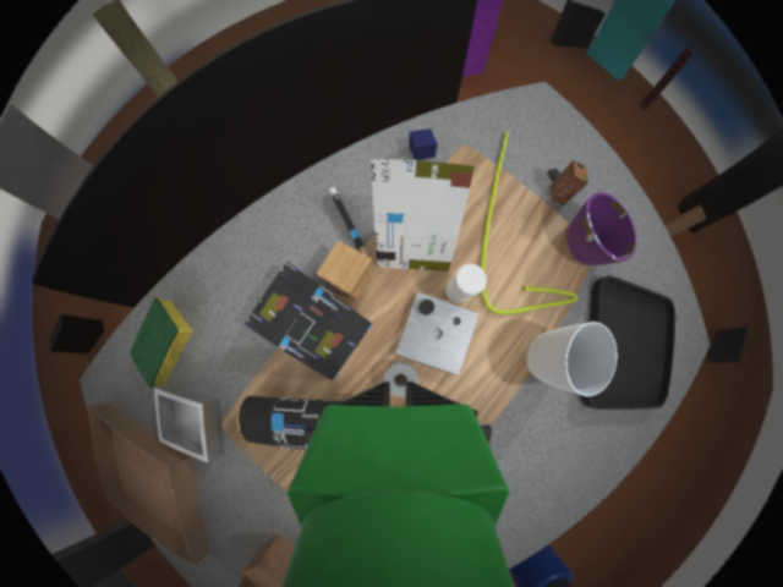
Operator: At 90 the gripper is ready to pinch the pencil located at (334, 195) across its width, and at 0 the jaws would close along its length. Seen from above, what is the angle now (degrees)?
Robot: 63
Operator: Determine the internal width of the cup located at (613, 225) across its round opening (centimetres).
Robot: 8
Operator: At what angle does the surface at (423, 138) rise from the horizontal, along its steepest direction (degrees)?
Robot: 1
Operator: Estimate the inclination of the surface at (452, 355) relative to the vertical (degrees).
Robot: 90
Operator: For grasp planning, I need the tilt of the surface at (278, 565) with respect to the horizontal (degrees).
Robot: 90
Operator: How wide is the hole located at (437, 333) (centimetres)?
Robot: 1
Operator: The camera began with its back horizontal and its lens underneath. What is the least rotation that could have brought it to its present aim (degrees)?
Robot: 10
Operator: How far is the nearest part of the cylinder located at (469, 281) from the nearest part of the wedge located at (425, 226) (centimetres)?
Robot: 1
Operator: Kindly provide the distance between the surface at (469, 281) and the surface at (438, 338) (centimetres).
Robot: 7
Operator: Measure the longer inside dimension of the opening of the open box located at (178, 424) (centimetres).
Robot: 8
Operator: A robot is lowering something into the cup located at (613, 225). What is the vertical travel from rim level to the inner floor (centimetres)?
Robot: 6
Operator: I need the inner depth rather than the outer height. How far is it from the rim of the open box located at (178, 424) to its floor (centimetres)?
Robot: 3
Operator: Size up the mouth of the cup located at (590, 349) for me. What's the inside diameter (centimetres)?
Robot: 6
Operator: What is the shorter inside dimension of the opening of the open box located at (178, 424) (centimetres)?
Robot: 6
